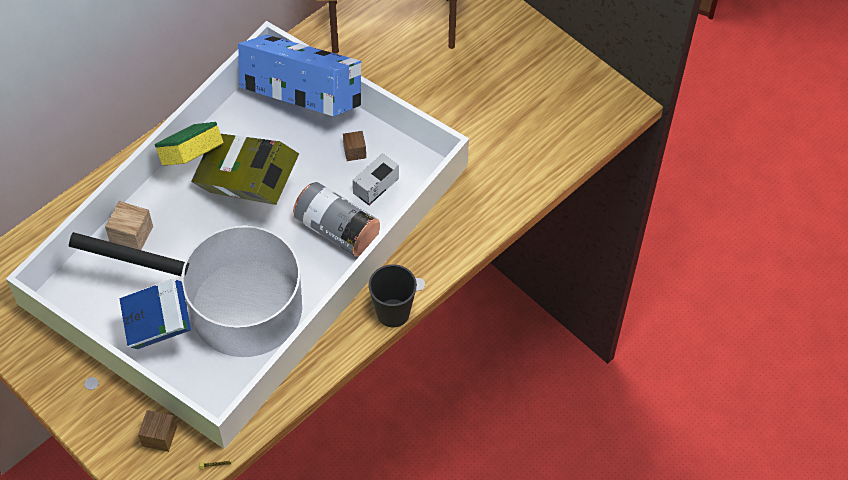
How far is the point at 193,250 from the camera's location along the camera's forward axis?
218.9 centimetres

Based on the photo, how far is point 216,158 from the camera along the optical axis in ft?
7.581

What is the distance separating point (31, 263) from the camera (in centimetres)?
220.9

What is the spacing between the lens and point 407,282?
221.0 centimetres

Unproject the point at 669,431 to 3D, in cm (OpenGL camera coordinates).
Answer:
(50.8, -39.6, -312.6)

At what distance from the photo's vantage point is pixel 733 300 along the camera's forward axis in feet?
10.804

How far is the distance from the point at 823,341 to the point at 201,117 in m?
1.525

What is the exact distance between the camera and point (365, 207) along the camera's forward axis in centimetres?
234.5

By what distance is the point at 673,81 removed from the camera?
2.392m

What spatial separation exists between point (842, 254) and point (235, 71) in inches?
61.91

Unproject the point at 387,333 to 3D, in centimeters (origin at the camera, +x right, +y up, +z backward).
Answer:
(-5.4, -13.8, -223.0)

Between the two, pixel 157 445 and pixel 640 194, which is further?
pixel 640 194

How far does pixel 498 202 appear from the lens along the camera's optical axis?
235.5cm

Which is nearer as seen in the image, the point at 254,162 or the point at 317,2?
the point at 254,162

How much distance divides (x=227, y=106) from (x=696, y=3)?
763 millimetres

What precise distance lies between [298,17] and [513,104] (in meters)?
0.534

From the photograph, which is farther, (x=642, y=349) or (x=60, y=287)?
(x=642, y=349)

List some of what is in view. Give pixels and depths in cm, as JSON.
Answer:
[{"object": "cube", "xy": [354, 145], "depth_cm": 236.8}, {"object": "block", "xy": [129, 225], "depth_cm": 226.5}]
